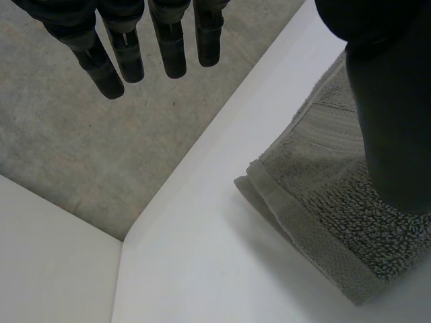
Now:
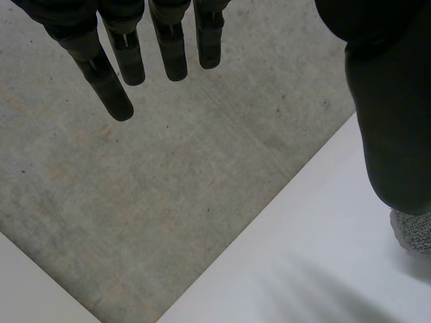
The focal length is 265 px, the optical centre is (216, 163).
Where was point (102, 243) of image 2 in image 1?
[69, 148]
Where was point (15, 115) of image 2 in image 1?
out of view
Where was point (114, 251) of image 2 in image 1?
[83, 155]
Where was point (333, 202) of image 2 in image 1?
[294, 62]
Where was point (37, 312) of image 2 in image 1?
[15, 212]
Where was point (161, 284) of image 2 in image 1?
[137, 181]
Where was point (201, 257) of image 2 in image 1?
[173, 151]
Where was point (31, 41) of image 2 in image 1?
out of view
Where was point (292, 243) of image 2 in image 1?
[257, 107]
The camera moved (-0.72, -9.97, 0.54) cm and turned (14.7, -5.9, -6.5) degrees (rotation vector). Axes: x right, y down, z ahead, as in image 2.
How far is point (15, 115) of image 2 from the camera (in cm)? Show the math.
Match in image 1: out of view, so can't triangulate
Depth ≈ 59.6 cm
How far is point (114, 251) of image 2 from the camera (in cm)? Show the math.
Match in image 1: (83, 155)
Lens distortion: small
Corrected for the turn = (83, 155) rotated by (-14.7, 5.9, 6.5) degrees = (111, 209)
Shift in y = 209 − 251 = -42 px
Pixels from centre = 209 − 163 = 46 px
Depth = (focal length × move down − pixels from centre × move ahead) ÷ shift = (265 × (-9.97) − 46 × 0.54) ÷ (-42) = (-2642.05 − 24.84) ÷ (-42) = -2666.89 ÷ (-42) = 63.5 cm
